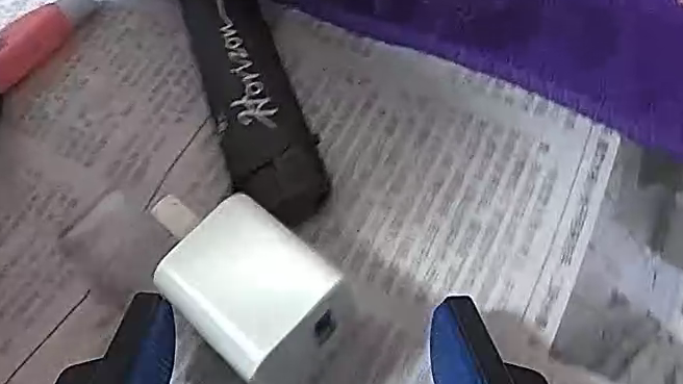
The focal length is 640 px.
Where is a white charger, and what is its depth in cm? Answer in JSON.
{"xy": [270, 305], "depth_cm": 10.9}
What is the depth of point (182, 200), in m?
0.153
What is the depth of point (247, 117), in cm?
14.8
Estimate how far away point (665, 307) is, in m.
0.120
